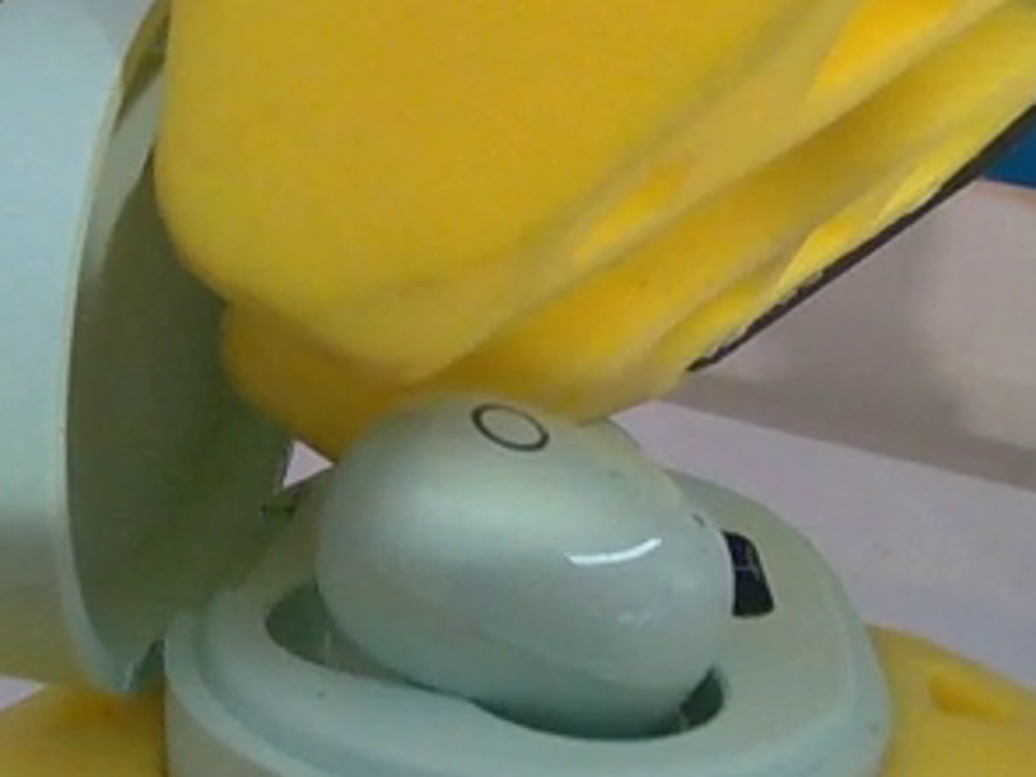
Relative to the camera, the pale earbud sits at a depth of 0.064 meters.
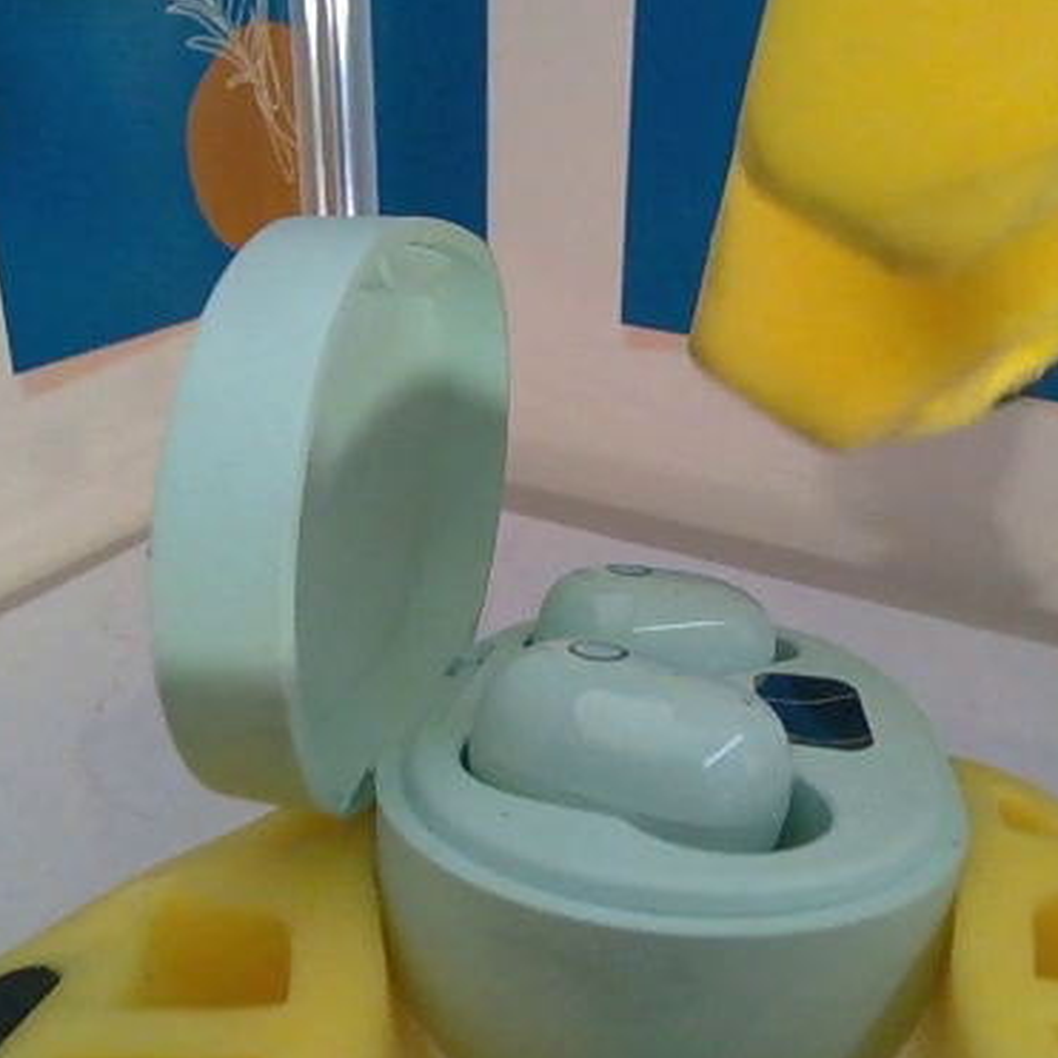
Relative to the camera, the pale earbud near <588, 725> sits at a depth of 0.065 meters.
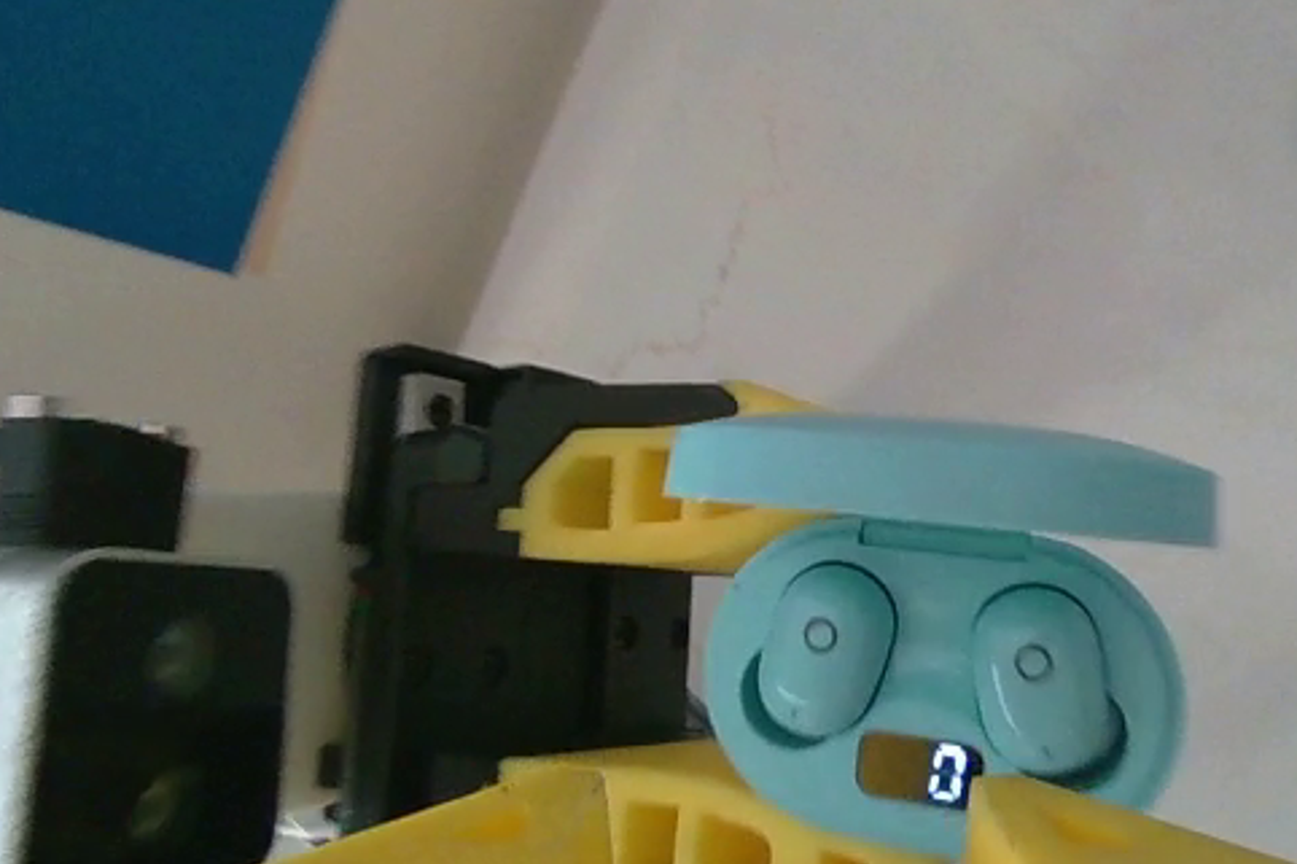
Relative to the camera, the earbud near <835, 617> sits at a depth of 0.128 meters.
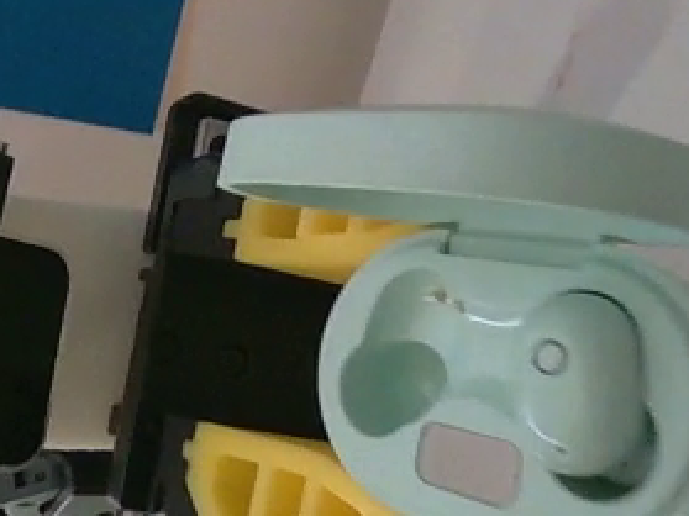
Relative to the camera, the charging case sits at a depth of 0.135 meters.
